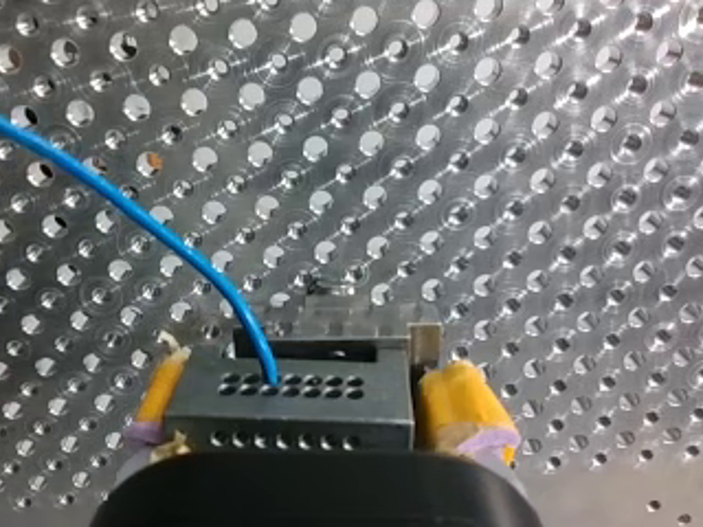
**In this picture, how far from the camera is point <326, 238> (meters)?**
About 0.250 m

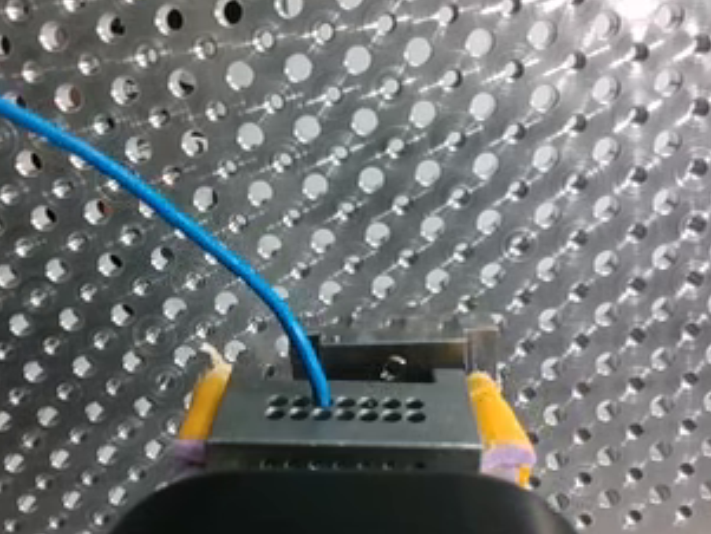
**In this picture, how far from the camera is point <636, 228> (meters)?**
About 0.259 m

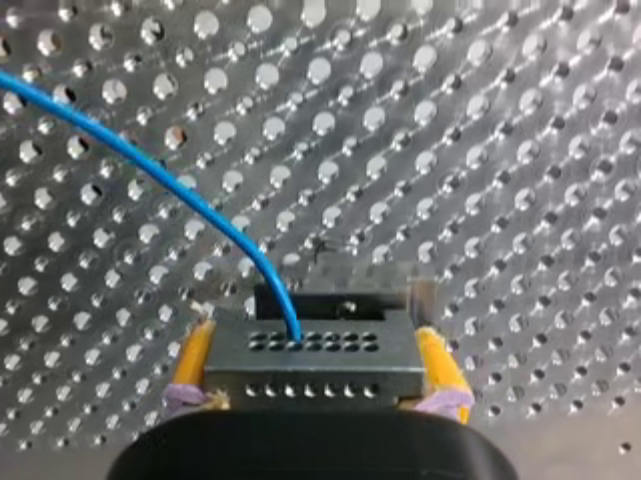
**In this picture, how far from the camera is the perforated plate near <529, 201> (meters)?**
About 0.255 m

